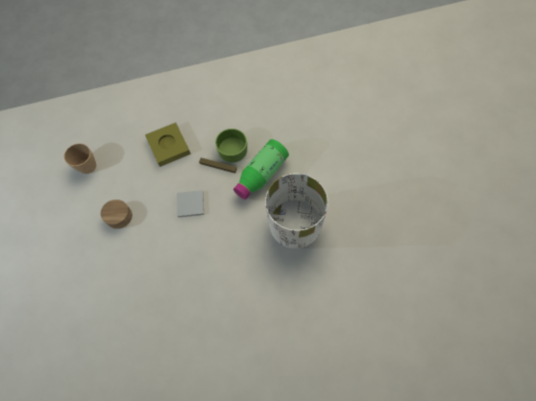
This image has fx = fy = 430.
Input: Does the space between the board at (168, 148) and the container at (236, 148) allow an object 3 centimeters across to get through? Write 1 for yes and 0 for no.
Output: 1
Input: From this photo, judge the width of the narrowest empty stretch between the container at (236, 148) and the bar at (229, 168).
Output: 1 centimeter.
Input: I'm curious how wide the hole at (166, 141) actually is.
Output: 3 centimeters.
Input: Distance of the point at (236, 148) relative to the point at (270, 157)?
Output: 9 centimeters.
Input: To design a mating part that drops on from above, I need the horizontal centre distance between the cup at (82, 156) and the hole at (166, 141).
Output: 15 centimeters.
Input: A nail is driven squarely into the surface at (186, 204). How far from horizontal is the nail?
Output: 90 deg.
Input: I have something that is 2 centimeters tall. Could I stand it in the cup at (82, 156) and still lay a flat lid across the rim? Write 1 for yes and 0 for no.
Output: 1
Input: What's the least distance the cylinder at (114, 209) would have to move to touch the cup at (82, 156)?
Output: 8 centimeters.
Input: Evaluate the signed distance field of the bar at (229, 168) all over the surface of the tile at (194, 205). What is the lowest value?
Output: 5 centimeters.
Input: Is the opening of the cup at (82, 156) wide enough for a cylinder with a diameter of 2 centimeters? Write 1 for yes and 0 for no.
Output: 1
